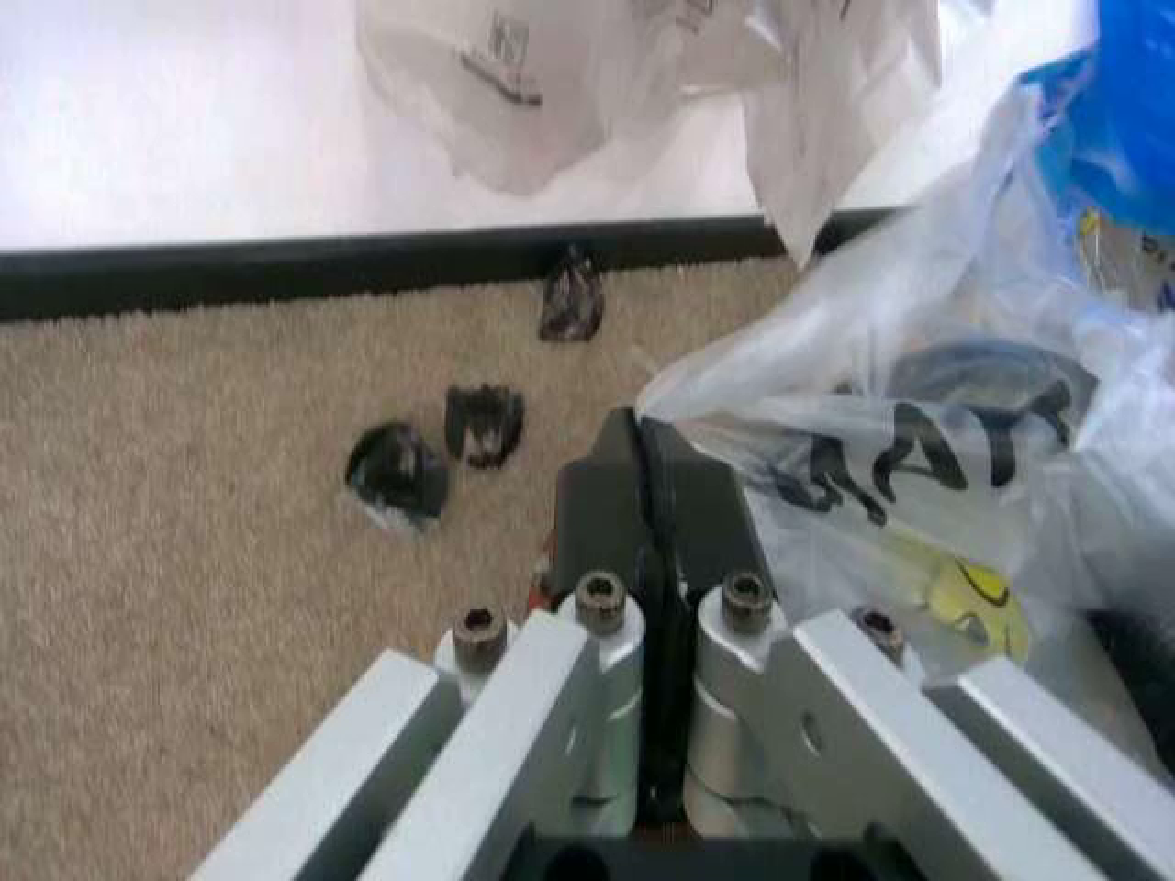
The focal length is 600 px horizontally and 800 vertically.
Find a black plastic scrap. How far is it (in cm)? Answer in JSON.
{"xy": [483, 417], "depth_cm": 48.9}
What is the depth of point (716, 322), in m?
0.603
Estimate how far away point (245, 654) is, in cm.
38.5
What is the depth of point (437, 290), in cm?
50.9
